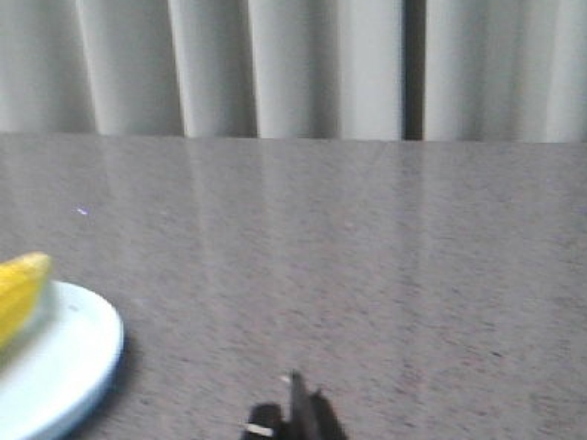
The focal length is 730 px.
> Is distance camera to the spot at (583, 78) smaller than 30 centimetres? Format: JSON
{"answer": false}
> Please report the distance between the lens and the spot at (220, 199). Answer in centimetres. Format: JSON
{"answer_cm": 63.9}
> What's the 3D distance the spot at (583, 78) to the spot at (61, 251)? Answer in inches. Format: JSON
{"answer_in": 19.3}
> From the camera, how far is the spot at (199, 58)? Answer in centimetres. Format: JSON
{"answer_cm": 79.2}
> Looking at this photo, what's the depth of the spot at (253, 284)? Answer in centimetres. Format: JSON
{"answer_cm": 49.8}
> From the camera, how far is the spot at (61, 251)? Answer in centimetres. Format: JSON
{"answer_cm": 56.6}
